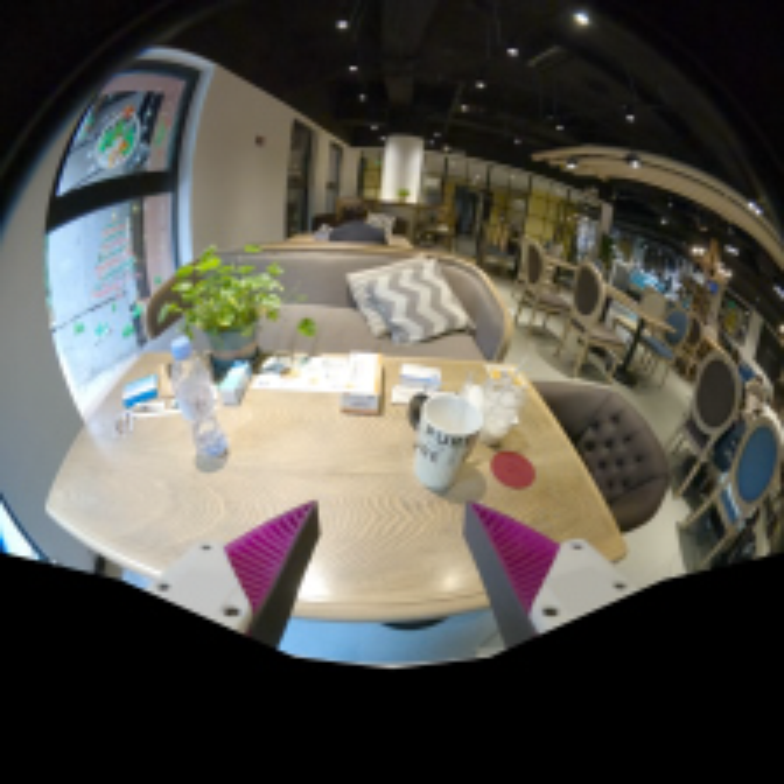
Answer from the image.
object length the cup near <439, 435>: 148 millimetres
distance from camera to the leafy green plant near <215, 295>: 566 millimetres
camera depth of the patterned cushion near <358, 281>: 1477 millimetres
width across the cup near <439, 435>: 79 millimetres
